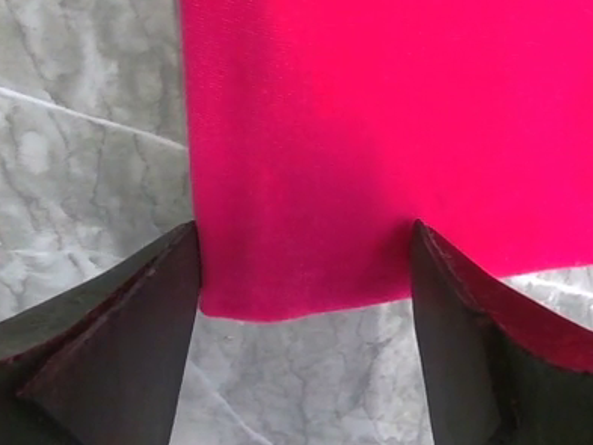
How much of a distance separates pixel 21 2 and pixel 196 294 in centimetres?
7.5

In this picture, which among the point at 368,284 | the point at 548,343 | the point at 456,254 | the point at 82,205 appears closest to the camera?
the point at 548,343

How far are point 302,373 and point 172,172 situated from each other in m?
0.077

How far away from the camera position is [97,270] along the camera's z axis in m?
0.157

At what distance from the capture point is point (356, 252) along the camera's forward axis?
6.40 inches

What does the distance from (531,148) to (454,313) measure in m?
0.078

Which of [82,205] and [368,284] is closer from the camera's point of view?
[82,205]

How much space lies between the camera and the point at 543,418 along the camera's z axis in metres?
0.059

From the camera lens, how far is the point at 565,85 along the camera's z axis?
0.147 meters

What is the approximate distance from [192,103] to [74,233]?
4.5 cm

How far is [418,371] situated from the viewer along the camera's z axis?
0.195 metres

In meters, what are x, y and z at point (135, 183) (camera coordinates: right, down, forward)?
(-0.039, -0.010, 0.147)

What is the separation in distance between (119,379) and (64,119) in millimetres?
68

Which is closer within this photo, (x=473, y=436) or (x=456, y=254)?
(x=473, y=436)

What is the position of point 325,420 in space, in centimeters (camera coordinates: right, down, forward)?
(0.9, 6.3, 19.7)

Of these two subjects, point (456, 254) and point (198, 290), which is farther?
point (198, 290)

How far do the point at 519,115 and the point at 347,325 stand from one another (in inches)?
3.08

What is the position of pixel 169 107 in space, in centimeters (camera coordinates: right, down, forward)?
(-3.0, -2.7, 13.9)

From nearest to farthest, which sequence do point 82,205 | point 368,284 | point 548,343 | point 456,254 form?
point 548,343 < point 456,254 < point 82,205 < point 368,284

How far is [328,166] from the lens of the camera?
0.148 metres

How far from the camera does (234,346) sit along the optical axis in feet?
0.579

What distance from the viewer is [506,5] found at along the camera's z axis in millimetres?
135

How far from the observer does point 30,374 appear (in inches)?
2.71
